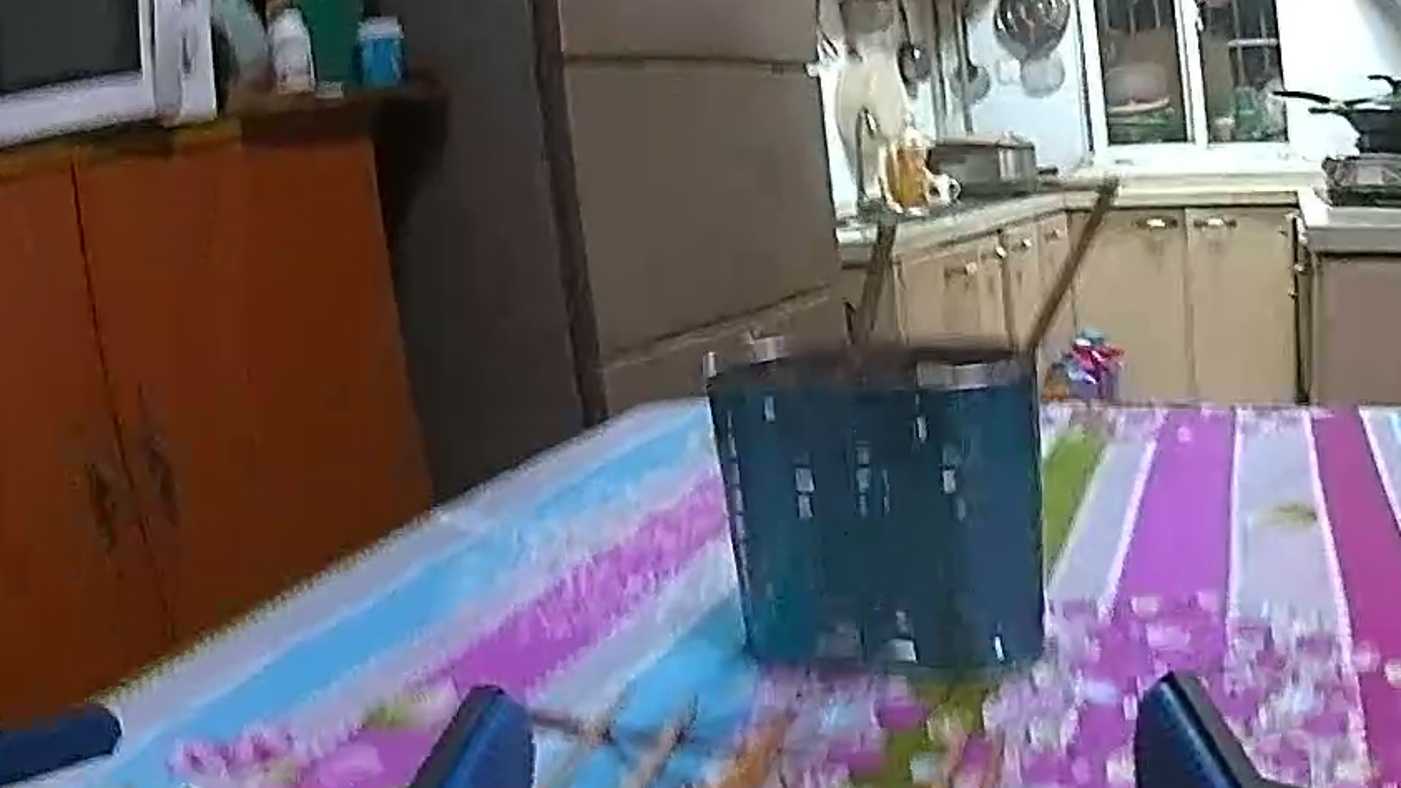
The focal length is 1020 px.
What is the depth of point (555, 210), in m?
1.123
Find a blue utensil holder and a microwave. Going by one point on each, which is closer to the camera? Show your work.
Blue utensil holder: pixel (889, 476), depth ≈ 42.3 cm
Microwave: pixel (58, 17), depth ≈ 71.5 cm
Comparison: 42.3 < 71.5
Answer: blue utensil holder
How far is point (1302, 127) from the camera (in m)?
3.298
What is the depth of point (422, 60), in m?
1.180
